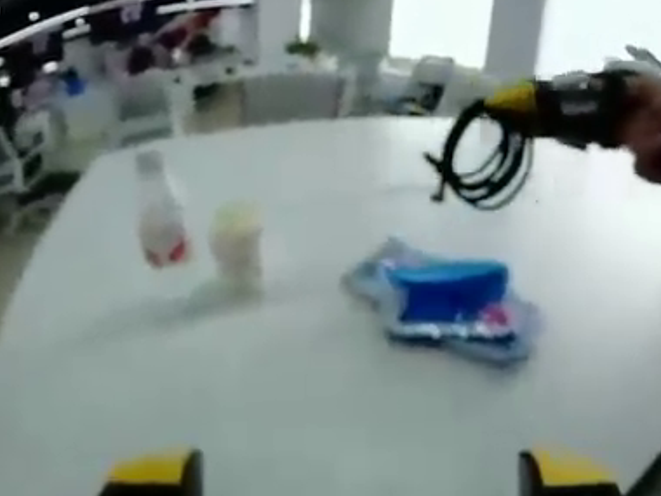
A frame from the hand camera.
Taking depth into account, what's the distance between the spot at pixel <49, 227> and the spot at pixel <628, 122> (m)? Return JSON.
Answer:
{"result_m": 0.842}
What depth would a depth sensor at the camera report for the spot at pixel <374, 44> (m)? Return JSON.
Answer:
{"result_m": 4.525}
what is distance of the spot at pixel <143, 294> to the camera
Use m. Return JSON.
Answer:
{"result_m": 0.392}
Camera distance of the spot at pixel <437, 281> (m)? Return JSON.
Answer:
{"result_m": 0.348}
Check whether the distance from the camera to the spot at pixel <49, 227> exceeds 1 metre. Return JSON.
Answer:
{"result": false}
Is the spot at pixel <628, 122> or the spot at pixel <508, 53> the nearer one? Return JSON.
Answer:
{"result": "spot at pixel <628, 122>"}
